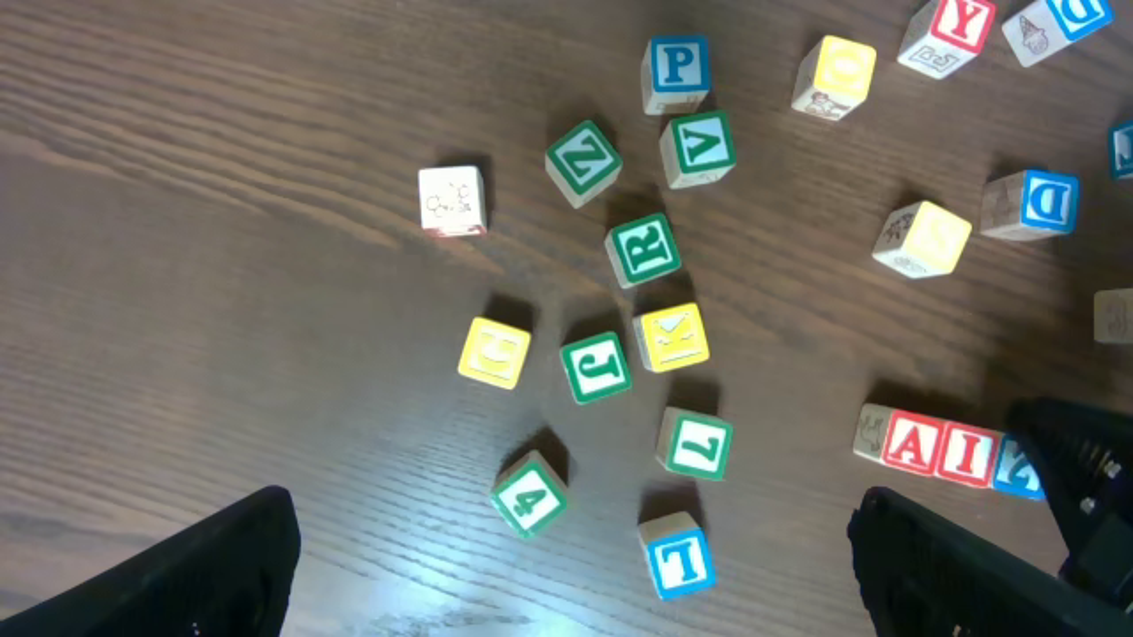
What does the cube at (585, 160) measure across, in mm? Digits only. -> 34
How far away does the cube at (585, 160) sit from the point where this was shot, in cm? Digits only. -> 29.3
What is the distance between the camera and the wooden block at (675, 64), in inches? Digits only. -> 11.7
